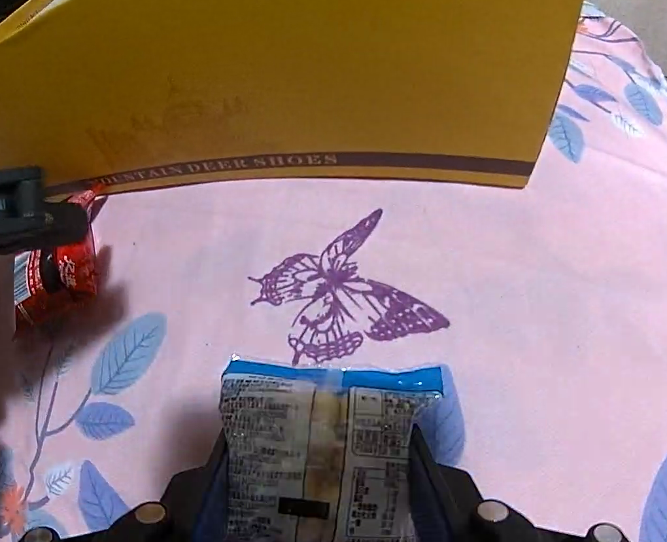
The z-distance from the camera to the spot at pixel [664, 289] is 14.4 centimeters.
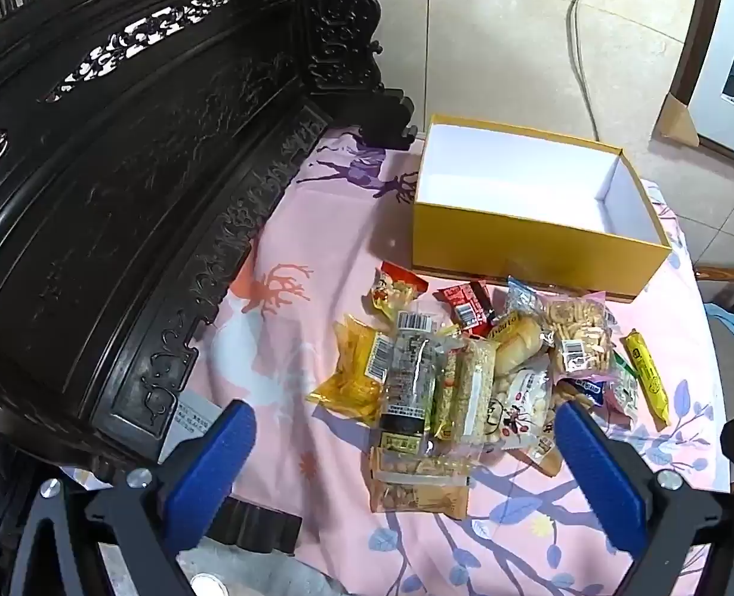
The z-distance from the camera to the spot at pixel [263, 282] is 46.9 centimeters.
